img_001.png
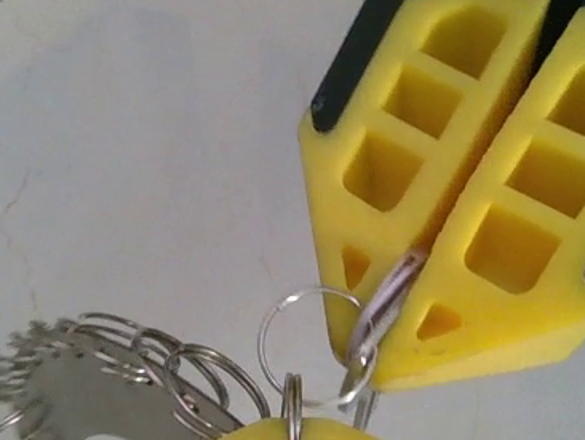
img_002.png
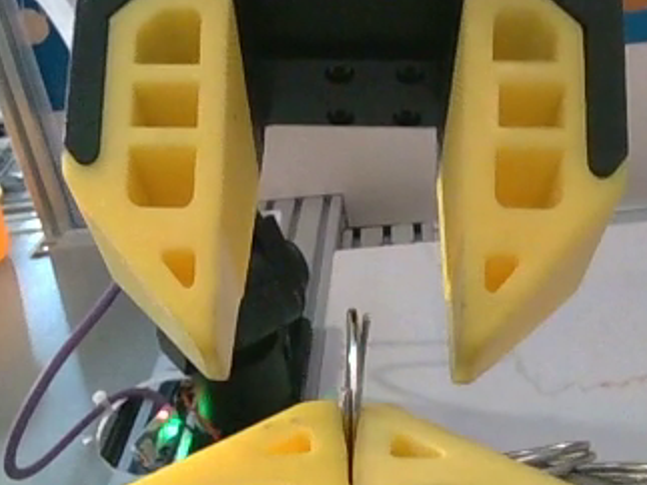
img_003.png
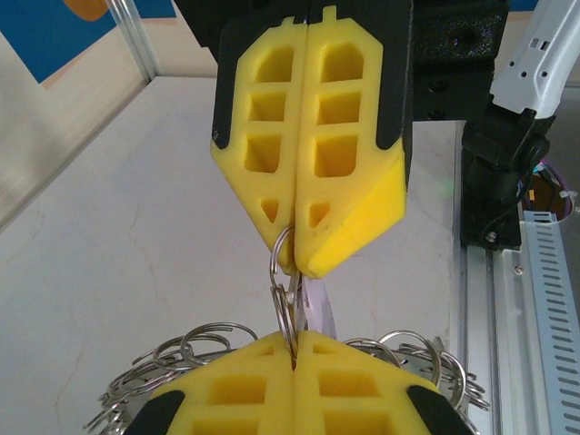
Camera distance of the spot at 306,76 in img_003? 0.092 metres
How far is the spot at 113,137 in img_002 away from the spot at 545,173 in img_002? 0.069 metres
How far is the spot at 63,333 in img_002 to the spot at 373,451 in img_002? 0.632 metres
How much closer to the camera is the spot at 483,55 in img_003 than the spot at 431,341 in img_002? 0.472 metres
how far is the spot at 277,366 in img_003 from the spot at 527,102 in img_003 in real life 0.421 metres
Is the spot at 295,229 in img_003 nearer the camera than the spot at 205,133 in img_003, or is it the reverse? The spot at 295,229 in img_003
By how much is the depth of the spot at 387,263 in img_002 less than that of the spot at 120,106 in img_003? 0.163 metres
